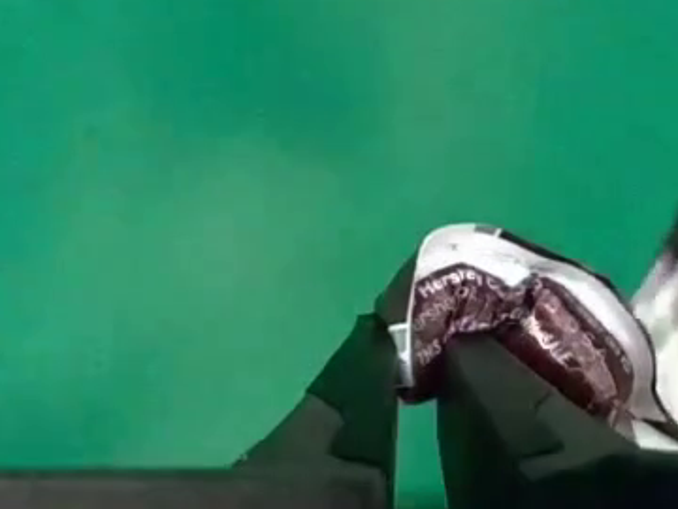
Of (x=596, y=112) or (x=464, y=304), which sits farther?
(x=596, y=112)

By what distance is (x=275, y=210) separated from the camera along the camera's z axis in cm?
16.3

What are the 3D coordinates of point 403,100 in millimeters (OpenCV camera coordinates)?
(17, -40, 157)

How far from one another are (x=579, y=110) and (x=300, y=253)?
0.090 metres

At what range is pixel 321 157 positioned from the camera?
6.27 inches

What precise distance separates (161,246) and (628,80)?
0.454 feet

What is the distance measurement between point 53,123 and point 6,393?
7.9 cm

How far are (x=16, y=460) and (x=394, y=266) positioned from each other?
12.5 cm

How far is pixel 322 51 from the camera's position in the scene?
145mm

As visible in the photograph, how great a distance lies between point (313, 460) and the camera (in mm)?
59

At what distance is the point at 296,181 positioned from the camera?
0.161 metres

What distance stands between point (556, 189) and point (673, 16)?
0.187 ft

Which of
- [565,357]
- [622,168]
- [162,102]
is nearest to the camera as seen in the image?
[565,357]

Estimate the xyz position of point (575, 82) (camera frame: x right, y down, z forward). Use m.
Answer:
(0.066, -0.048, 0.167)

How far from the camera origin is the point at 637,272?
0.695 feet

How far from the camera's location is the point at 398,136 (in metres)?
0.162

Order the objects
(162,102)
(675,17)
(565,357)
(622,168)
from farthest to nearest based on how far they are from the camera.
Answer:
(622,168) → (675,17) → (162,102) → (565,357)

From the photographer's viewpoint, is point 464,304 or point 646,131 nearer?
point 464,304

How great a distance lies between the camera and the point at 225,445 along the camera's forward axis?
202mm

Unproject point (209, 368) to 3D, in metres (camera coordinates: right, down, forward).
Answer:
(-0.038, 0.034, 0.184)

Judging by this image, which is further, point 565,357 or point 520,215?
point 520,215

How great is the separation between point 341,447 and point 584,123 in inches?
5.72

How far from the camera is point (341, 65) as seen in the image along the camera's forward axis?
14.8cm
